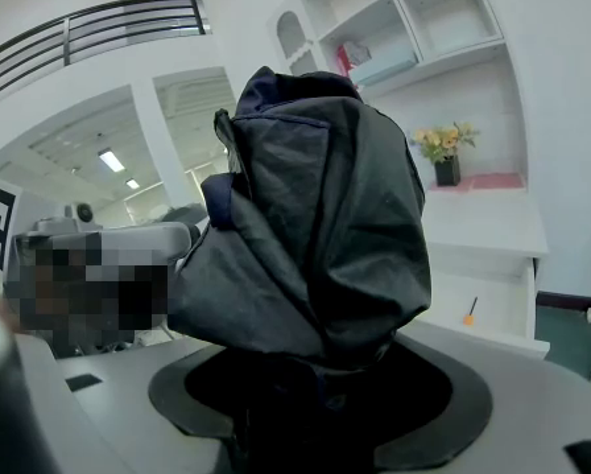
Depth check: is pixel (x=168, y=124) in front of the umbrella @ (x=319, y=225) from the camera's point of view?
no
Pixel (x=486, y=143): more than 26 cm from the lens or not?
yes
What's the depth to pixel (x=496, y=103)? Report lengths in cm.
45.0 cm
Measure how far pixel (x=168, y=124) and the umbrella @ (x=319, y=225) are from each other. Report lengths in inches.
140.3 in
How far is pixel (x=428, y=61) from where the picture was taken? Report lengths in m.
0.445 m
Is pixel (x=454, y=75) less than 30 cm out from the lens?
no
